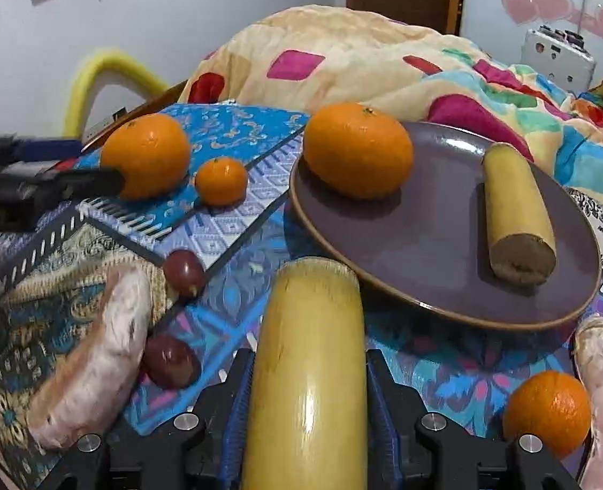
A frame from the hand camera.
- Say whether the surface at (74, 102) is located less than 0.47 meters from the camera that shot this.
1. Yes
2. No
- 2
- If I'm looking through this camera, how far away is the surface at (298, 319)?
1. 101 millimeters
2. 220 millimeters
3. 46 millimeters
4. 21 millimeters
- 1
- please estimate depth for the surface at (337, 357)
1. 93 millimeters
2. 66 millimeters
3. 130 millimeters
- 1
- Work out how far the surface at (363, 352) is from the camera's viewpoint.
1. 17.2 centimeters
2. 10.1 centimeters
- 2
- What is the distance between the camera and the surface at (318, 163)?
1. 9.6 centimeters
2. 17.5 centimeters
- 2
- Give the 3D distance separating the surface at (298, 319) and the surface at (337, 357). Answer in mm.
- 17 millimeters
